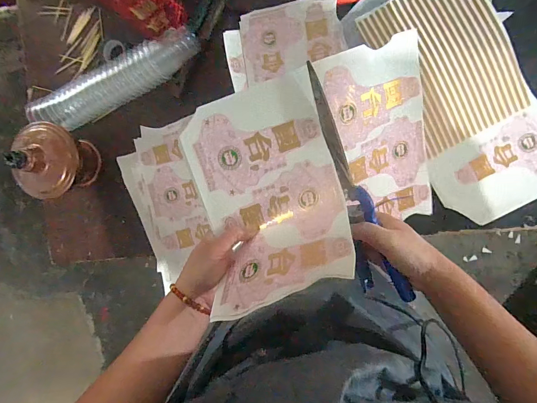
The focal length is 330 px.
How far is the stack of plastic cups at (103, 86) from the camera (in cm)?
55.0
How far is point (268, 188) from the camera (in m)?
0.320
